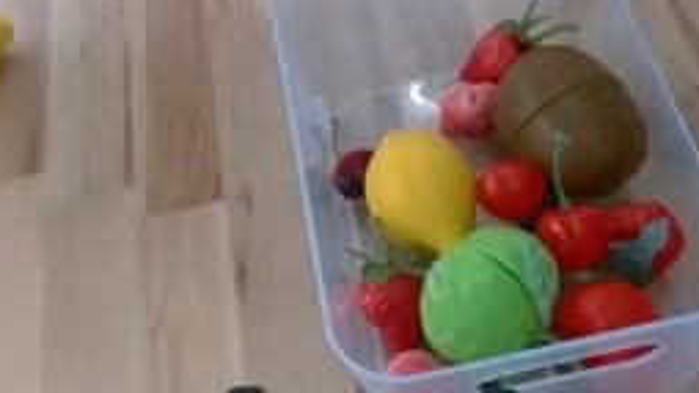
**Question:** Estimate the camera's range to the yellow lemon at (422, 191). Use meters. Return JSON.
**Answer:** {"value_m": 0.343}

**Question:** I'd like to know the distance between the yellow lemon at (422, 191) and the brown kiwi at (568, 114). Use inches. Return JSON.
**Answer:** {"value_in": 2.4}

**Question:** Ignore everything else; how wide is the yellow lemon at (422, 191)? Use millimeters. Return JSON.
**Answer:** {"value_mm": 43}

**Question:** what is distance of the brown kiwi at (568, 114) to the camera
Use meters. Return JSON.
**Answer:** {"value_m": 0.331}

